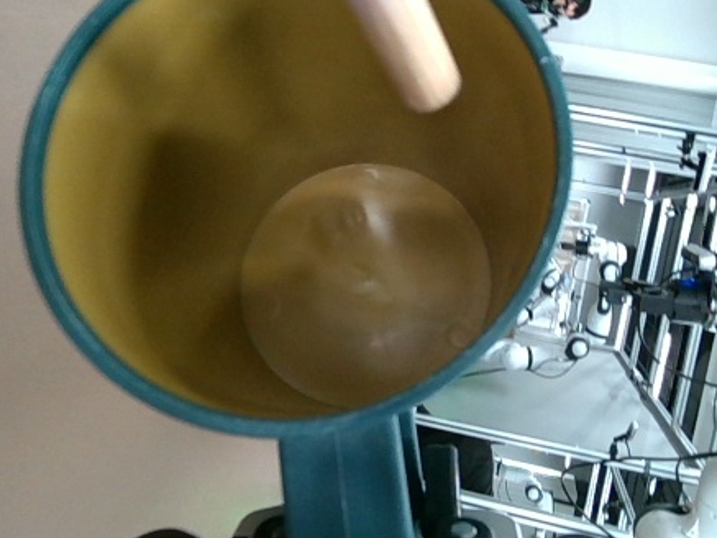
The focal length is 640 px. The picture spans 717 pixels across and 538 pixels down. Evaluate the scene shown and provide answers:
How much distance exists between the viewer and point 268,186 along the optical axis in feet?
0.508

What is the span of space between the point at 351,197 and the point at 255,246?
27mm

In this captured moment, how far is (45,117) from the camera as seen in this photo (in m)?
0.091

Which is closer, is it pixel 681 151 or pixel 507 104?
pixel 507 104

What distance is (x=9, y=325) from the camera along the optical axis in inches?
15.82

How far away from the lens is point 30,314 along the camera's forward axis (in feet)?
1.364

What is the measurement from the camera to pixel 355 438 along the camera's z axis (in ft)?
0.341

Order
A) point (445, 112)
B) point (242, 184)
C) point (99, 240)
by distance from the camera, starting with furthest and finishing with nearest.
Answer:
point (242, 184)
point (445, 112)
point (99, 240)

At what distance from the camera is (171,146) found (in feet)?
0.398

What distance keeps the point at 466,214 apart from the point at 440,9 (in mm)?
58

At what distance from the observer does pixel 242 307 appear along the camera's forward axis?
157 millimetres

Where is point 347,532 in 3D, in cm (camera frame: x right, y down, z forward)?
(-0.2, 4.1, 10.3)

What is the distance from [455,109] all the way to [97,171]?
0.065 meters

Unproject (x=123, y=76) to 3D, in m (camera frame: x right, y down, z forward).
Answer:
(-0.037, -0.030, 0.103)

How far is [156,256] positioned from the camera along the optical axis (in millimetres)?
124

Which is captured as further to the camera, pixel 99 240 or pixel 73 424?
pixel 73 424

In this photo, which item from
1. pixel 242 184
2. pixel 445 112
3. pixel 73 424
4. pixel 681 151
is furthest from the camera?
pixel 681 151

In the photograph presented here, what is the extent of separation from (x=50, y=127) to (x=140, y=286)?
0.106 ft

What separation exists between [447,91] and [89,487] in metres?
0.510

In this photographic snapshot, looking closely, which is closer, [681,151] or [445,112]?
[445,112]

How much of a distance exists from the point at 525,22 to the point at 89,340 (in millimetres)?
75

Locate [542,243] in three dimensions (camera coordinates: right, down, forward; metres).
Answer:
(0.027, -0.004, 0.092)

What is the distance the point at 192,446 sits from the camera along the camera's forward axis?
2.216ft
